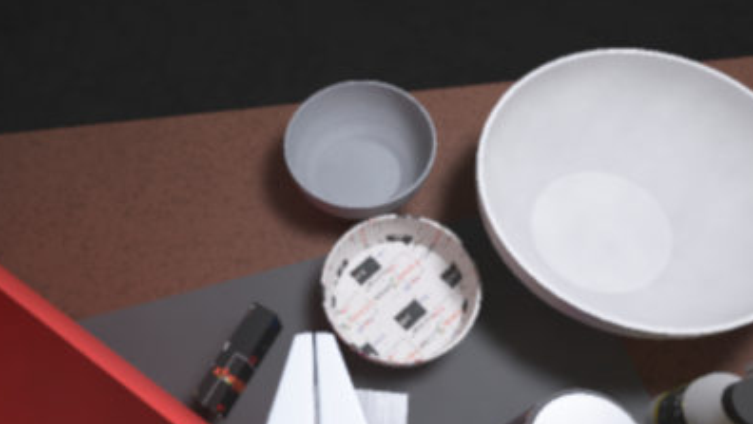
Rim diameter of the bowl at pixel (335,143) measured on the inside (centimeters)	12
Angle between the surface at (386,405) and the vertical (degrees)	90
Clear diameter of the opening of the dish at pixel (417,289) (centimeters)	12
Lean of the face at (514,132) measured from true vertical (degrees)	29
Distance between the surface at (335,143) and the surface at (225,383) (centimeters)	25
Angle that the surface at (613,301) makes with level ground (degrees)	39
